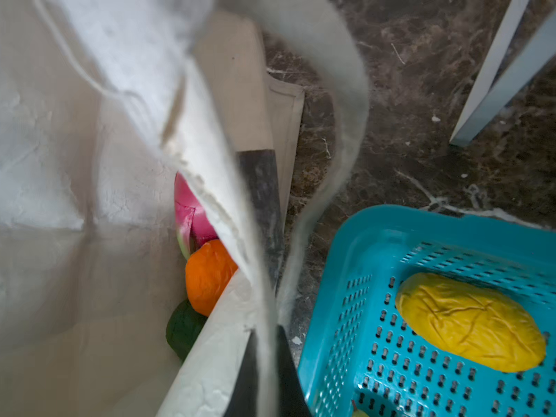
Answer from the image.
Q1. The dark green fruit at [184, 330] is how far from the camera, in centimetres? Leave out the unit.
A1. 22.1

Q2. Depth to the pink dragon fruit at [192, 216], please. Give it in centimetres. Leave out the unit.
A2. 22.1

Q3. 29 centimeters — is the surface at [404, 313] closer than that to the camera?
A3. Yes.

